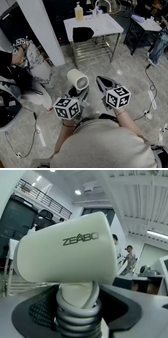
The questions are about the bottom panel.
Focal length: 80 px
(1) Quick check: width of the barrel at pixel (66, 250) (inches)?
Solution: 2.9 in.
